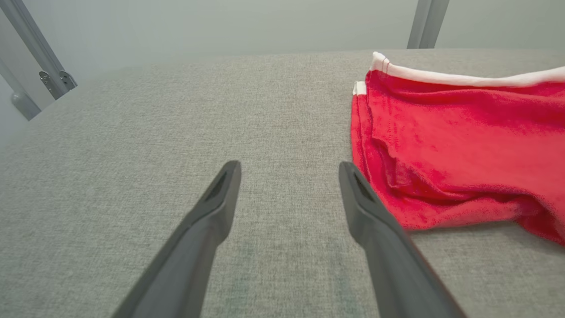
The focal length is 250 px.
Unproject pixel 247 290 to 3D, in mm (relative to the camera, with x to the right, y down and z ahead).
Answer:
(-18, 67, 125)

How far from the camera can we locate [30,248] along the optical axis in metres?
0.148

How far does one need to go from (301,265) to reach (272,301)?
2.2 cm

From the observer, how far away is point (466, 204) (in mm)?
128

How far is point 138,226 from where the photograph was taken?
6.03 inches

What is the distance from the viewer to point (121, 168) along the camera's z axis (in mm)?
191

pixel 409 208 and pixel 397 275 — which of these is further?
pixel 409 208

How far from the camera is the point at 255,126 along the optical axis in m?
0.213

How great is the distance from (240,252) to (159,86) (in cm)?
24.5

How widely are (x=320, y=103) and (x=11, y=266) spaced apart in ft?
0.821

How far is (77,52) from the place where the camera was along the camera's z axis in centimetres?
65.6

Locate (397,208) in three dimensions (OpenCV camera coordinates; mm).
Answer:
(64, 28, 138)

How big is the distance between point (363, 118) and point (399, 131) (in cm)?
2.9

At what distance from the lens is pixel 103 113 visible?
257mm

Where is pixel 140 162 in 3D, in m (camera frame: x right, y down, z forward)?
(-0.113, 0.003, 0.194)

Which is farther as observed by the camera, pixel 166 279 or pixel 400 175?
pixel 400 175

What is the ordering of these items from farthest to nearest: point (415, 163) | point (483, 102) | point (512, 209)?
point (483, 102), point (415, 163), point (512, 209)

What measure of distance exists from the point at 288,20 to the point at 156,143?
1.670 feet

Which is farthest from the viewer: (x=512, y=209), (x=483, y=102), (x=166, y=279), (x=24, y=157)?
(x=24, y=157)

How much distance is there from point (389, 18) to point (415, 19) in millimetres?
63

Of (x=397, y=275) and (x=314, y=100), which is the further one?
(x=314, y=100)

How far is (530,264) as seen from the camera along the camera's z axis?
0.121 metres

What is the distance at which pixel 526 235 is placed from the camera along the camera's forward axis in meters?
0.131
